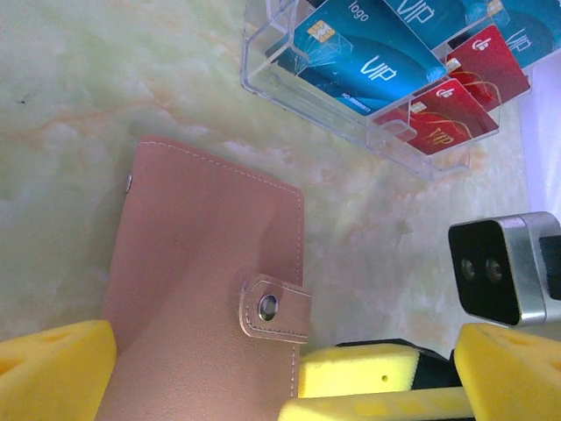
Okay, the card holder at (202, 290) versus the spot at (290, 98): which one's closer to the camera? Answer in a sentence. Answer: In this photo, of the card holder at (202, 290) and the spot at (290, 98), the one closer to the camera is the card holder at (202, 290).
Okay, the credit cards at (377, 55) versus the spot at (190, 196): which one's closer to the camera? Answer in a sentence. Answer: In this photo, of the credit cards at (377, 55) and the spot at (190, 196), the one closer to the camera is the spot at (190, 196).
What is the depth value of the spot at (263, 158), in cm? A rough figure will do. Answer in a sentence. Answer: The spot at (263, 158) appears at a camera distance of 16 centimetres.
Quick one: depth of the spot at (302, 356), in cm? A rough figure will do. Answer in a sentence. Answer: The range from the camera to the spot at (302, 356) is 16 centimetres.
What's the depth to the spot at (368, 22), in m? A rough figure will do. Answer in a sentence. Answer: The spot at (368, 22) is at a depth of 0.15 metres.
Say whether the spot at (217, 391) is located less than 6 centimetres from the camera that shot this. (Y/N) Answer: N
